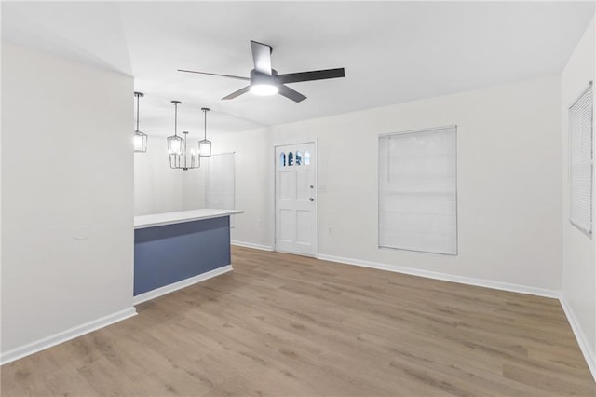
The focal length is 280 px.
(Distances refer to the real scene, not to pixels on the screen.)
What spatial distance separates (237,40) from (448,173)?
3.01 m

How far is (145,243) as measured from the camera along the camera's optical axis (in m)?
3.08

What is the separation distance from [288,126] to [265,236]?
2171 mm

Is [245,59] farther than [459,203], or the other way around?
[459,203]

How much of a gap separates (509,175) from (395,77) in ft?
5.76

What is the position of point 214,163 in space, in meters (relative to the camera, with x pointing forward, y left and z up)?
(6.36, 1.91, 0.80)

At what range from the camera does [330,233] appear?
15.4 feet

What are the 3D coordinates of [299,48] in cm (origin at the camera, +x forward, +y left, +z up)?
(242, -1, 131)

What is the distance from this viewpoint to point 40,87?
2.17 meters

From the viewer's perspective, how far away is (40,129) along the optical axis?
2170mm

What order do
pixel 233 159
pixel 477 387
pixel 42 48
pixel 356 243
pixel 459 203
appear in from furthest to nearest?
1. pixel 233 159
2. pixel 356 243
3. pixel 459 203
4. pixel 42 48
5. pixel 477 387

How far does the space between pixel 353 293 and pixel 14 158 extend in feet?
10.8

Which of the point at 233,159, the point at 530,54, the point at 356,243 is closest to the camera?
the point at 530,54

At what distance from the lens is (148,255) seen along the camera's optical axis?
312cm

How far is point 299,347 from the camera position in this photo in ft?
7.07

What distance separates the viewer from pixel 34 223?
7.06 feet

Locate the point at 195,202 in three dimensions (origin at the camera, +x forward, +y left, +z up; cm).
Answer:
(678, 252, -10)

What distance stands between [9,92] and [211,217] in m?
2.23

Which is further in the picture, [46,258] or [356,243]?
[356,243]

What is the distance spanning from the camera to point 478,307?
2.83 m

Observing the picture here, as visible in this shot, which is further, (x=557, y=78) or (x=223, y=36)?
(x=557, y=78)

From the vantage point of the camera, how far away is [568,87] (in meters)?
2.68

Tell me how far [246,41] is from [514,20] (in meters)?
2.03
